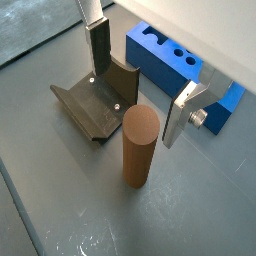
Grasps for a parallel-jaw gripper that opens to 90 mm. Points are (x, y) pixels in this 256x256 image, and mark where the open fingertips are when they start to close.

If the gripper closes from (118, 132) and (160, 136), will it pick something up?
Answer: Yes

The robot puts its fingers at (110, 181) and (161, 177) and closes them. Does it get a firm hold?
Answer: No

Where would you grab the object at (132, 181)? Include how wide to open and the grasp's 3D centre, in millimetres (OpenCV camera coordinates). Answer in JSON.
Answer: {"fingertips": [[114, 137], [164, 148]], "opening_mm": 62, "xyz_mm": [17, 14, 190]}

